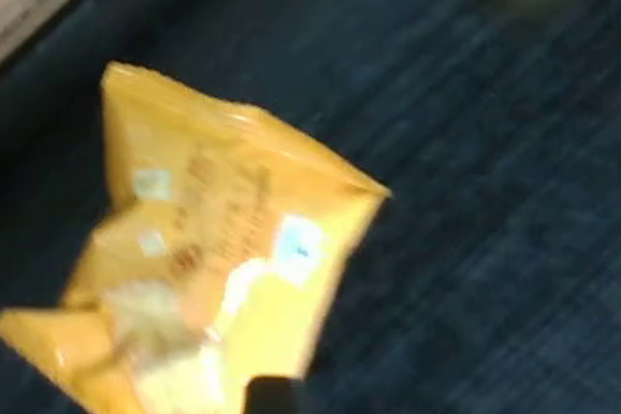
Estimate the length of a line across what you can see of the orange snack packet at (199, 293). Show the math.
Actual size ≈ 5.6 cm
Edges: (87, 242), (313, 346)
Size in the image = √((313 − 87)² + (346 − 242)²) = 249 px
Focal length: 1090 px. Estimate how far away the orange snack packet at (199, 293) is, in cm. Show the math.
Depth = focal length × actual size ÷ size in the image = 1090 × 5.6 ÷ 249 = 24.5 cm
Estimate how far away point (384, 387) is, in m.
0.262
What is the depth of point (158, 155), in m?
0.251
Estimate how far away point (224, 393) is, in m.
0.237
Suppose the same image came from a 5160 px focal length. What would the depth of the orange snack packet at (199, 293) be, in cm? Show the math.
Depth = focal length × actual size ÷ size in the image = 5160 × 5.6 ÷ 249 = 116.0 cm
